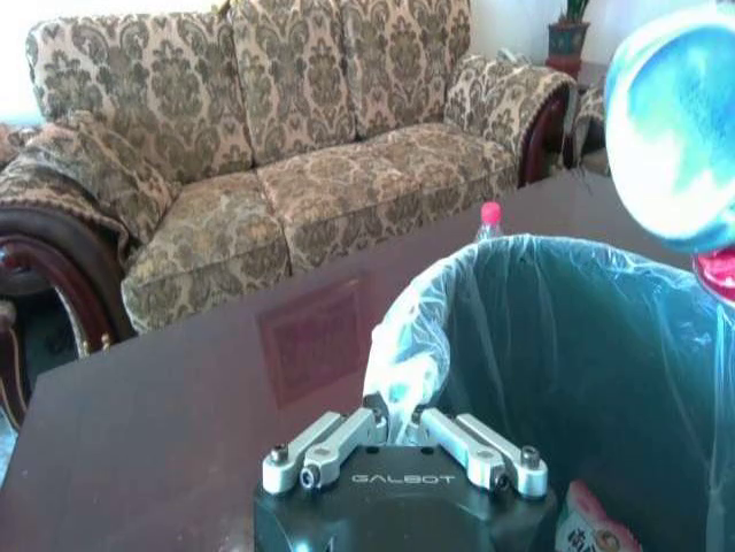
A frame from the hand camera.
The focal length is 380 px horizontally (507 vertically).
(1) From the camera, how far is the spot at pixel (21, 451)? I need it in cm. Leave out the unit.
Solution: 64.1
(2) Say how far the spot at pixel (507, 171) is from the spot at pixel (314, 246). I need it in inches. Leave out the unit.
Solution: 36.0
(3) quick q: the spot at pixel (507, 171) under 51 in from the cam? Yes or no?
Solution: no
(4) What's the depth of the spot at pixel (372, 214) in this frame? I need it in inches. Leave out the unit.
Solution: 57.0
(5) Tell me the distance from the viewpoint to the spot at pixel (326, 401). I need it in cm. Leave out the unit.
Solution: 67.3
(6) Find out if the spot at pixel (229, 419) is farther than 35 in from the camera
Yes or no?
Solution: no
